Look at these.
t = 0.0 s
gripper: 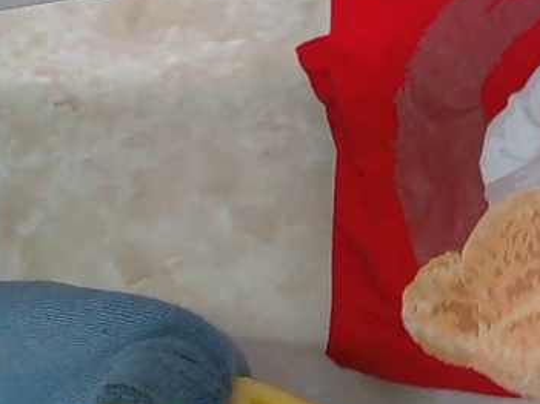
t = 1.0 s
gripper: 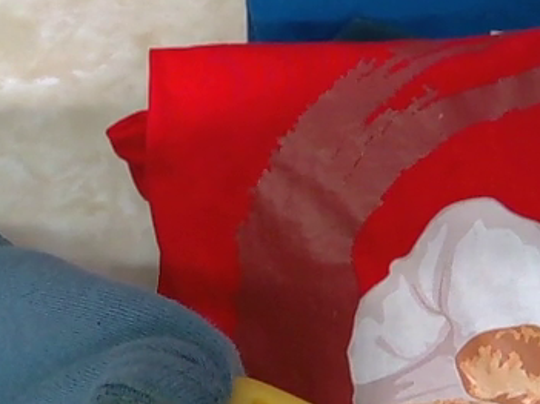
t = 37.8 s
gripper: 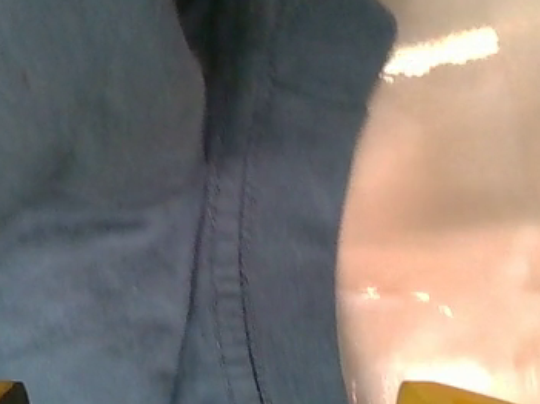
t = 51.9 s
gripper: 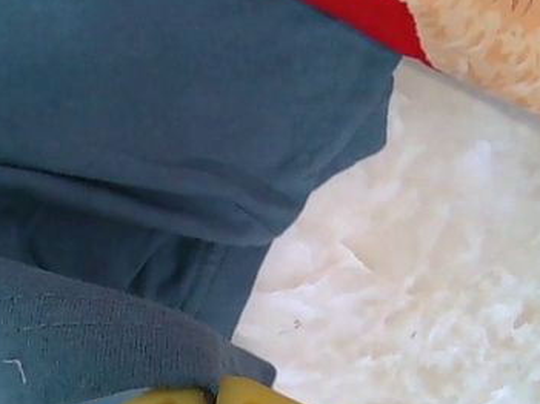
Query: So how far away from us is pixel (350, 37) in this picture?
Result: 21.1 centimetres
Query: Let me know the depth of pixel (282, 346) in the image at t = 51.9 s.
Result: 25.9 centimetres
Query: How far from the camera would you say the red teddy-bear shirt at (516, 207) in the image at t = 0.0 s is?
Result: 26.7 centimetres
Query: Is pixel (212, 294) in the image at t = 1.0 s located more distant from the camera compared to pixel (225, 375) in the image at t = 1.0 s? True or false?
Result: True
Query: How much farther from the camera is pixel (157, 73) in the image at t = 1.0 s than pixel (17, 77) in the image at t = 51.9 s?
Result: 3.1 centimetres
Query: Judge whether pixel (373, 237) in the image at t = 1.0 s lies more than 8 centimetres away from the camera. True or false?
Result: True
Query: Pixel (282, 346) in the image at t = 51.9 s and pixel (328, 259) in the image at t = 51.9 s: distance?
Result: 4.2 centimetres
